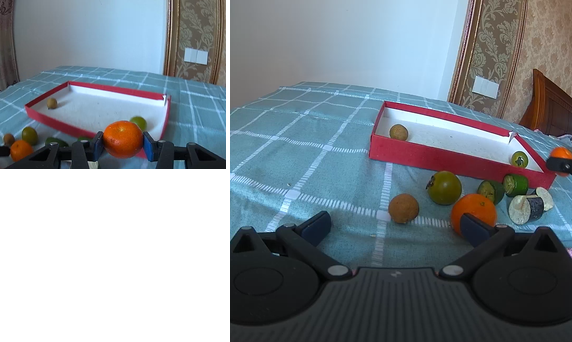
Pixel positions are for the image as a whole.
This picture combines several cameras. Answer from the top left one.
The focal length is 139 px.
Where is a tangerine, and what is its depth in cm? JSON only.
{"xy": [123, 138], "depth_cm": 11.8}
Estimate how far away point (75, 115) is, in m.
0.315
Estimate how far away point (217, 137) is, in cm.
24.7
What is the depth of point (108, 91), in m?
0.398
